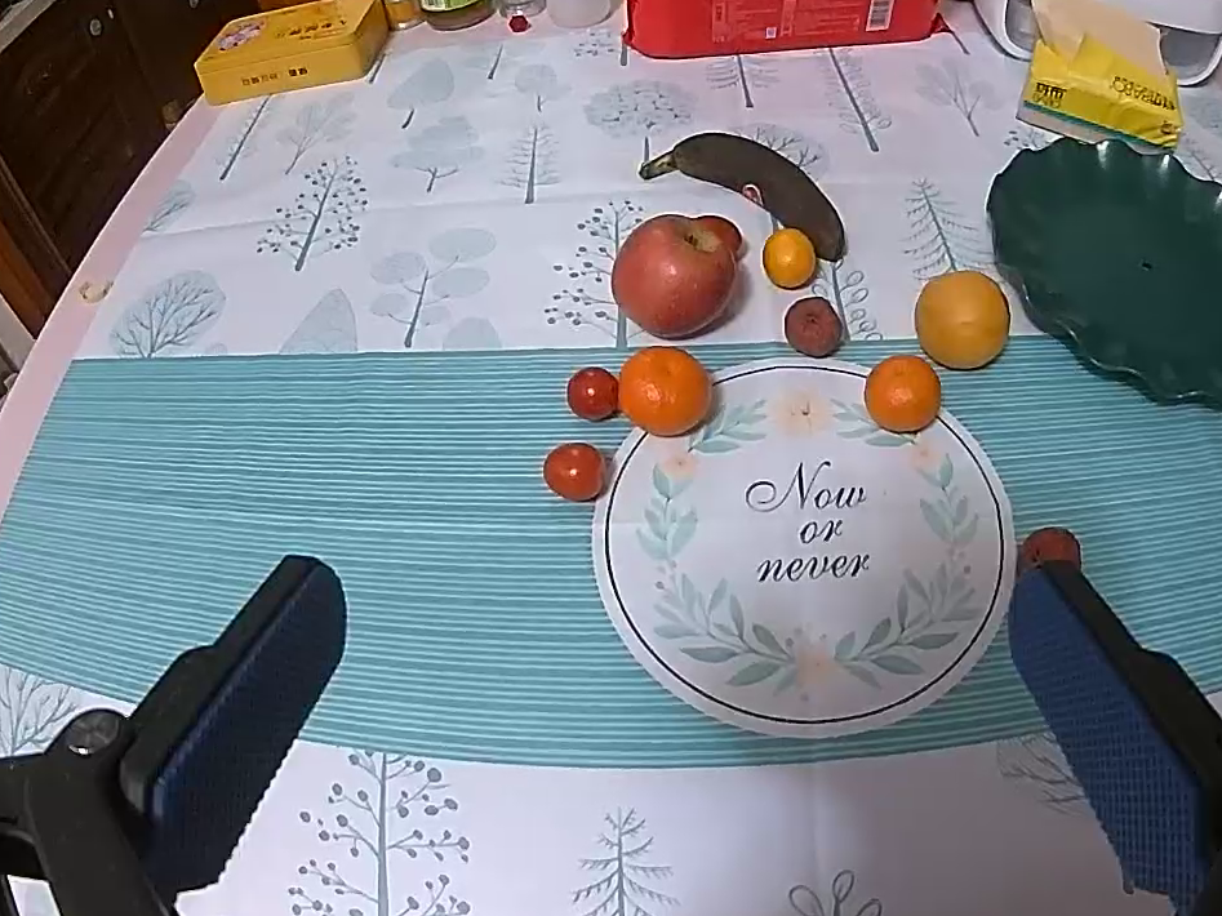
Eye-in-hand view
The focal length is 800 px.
Query: When a scanner sweeps this picture from top to bottom, does it reach the dark red tomato @ (576, 470) earlier than the red apple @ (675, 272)?
Result: no
Query: If the photo is revealed on screen with a downward wipe, which of the dark red tomato @ (576, 470) or the red apple shows up first?
Result: the red apple
